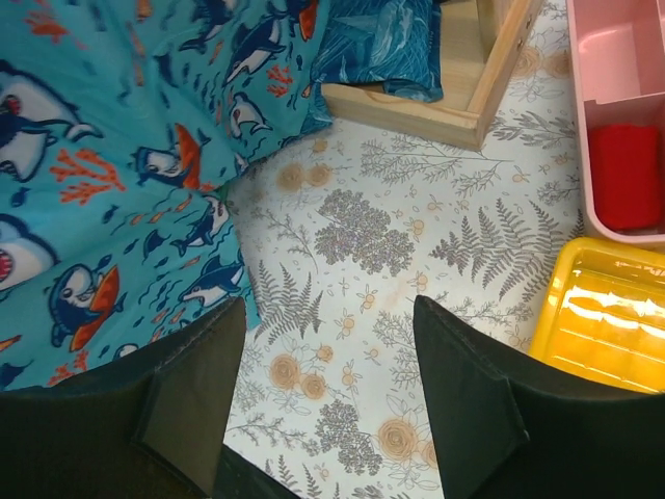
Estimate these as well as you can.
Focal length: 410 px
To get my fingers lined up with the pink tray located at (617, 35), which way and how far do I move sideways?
Right 27 cm.
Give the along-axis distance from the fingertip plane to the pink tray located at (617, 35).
33 cm.
